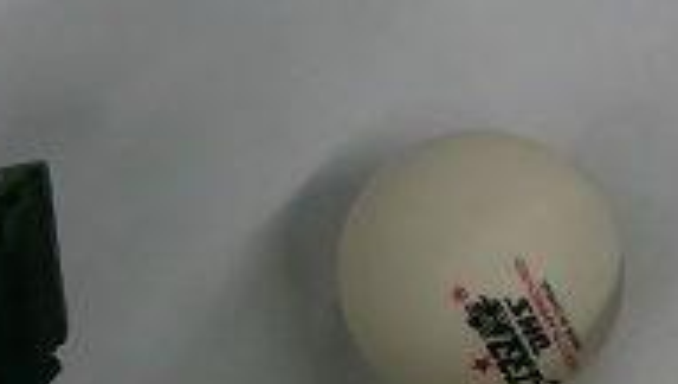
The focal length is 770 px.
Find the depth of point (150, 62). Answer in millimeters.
Approximately 131 millimeters.
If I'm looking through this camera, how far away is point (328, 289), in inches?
Estimated at 5.0 inches.
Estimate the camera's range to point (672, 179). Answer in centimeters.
Around 13.2 centimeters.
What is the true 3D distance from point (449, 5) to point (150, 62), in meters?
Just about 0.053 meters.
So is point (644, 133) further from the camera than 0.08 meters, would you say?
Yes
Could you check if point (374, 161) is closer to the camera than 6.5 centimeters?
No
